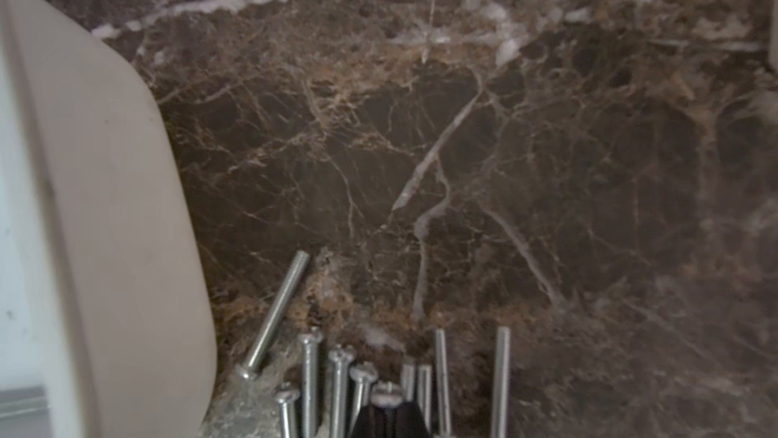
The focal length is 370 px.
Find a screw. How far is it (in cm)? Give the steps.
Position in the image: (248, 368)
Endpoints: (244, 377), (308, 254)
Span in the image = √((308 − 244)² + (377 − 254)²) = 139 px
True span ≈ 4.3 cm
Depth = focal length × true span / span in the image = 370 × 4.3 / 139 = 11.4 cm
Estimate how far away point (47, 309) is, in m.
0.063
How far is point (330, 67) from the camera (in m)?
0.127
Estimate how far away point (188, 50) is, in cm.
13.3
